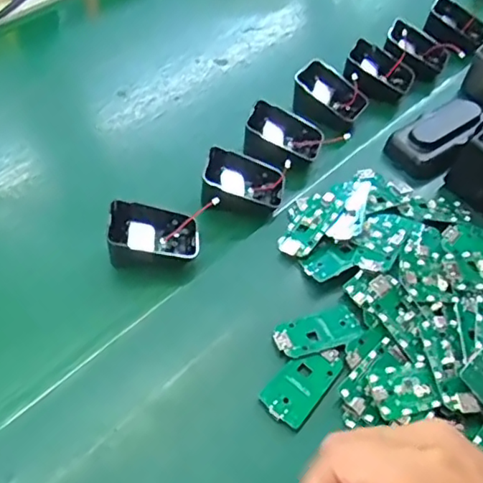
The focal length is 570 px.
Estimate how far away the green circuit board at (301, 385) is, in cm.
38.0
